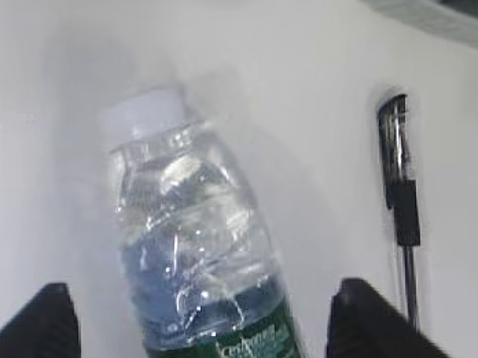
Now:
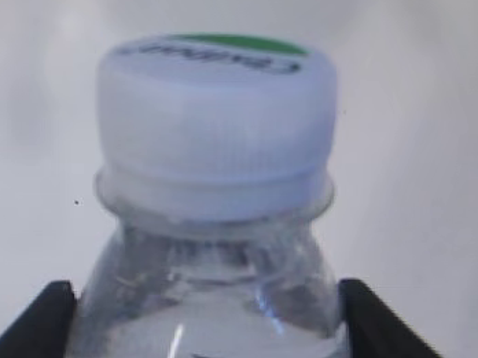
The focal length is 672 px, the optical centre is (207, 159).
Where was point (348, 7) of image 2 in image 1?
hidden
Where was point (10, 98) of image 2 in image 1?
out of view
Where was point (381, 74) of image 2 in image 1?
hidden
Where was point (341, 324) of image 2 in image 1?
on the gripper
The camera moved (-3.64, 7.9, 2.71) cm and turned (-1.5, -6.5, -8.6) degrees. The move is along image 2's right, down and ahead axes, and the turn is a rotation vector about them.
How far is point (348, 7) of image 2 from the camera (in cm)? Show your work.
Match in image 1: hidden, so can't triangulate
Depth ≈ 27.3 cm
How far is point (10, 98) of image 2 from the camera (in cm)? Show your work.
Match in image 1: out of view, so can't triangulate
Depth ≈ 28.9 cm
